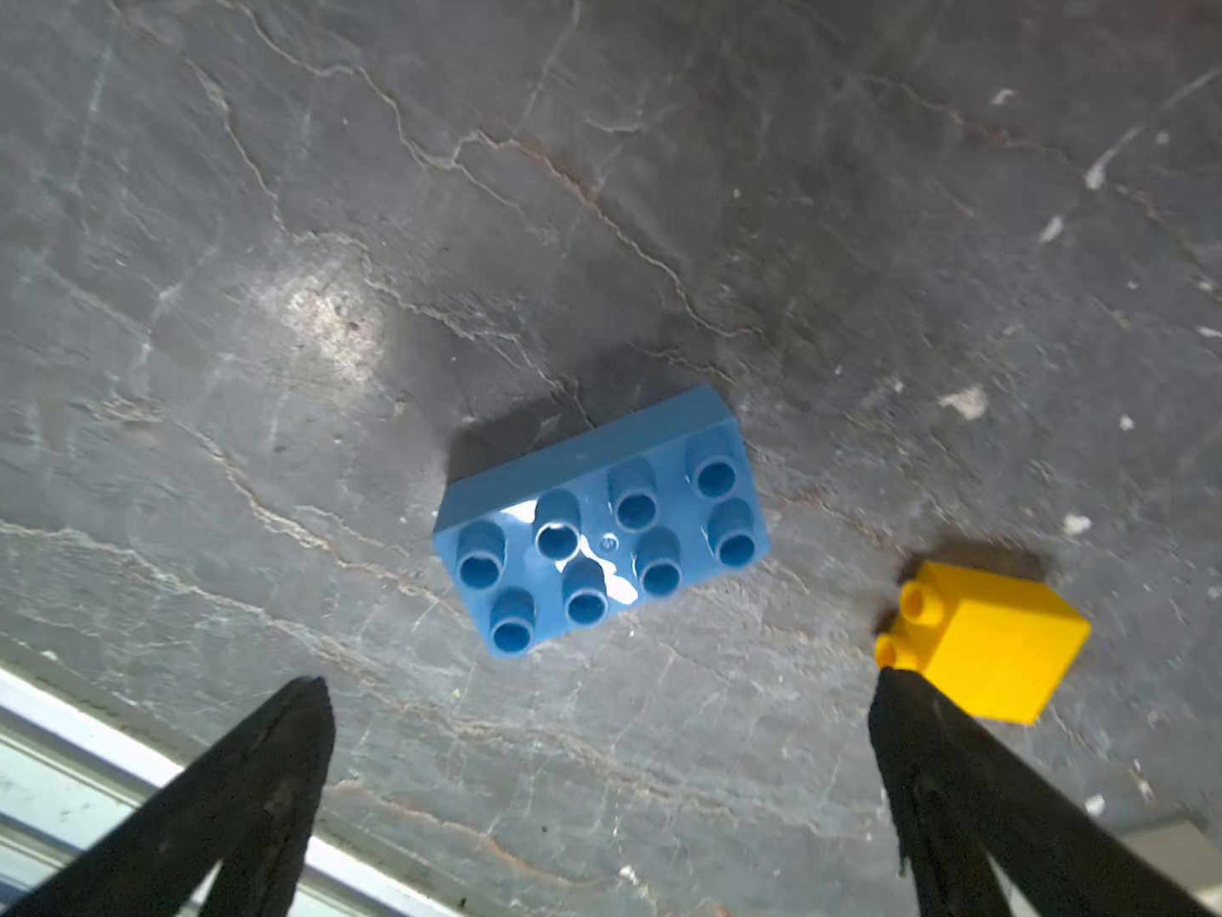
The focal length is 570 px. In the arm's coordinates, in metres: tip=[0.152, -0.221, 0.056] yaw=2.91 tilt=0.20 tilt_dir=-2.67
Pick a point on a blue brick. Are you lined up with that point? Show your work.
Blue brick: pixel (601, 532)
Spot straight below the gripper: (587, 625)
Offset right in the picture ≈ 0.003 m
Offset up in the picture ≈ 0.017 m
Picture right, in the arm's axes = (cos(yaw), sin(yaw)) = (cos(2.91), sin(2.91)) = (-0.973, 0.230)
Picture up, in the arm's axes = (-sin(yaw), cos(yaw)) = (-0.230, -0.973)
Move = offset right × picture right + offset up × picture up = 0.003 × (-0.973, 0.230) + 0.017 × (-0.230, -0.973) = (-0.007, -0.016) m
New position = tip + move = (0.152, -0.221) + (-0.007, -0.016) = (0.145, -0.237) m
Distance to move = √((-0.007)² + (-0.016)²) = 0.017 m
Lined up (within 0.02 m)? 0.017 < 0.02, so yes
